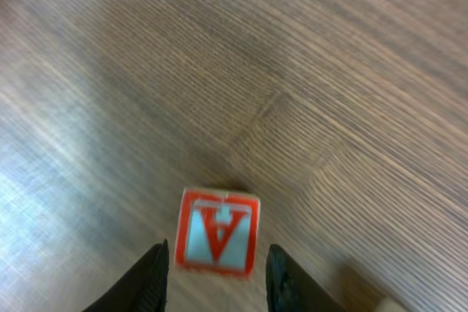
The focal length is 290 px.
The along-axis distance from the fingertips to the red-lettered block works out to 15 mm.
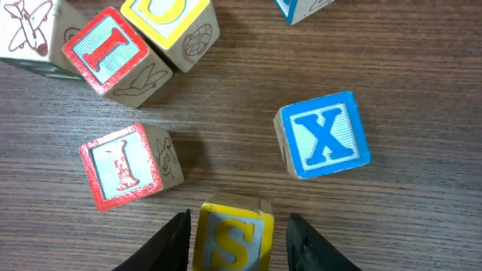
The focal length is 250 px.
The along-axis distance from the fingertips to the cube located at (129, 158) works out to 16 mm.
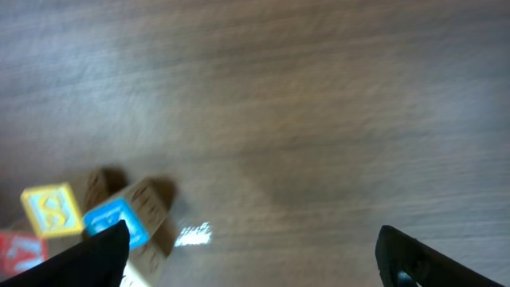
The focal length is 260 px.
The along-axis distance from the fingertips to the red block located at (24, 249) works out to 40 mm.
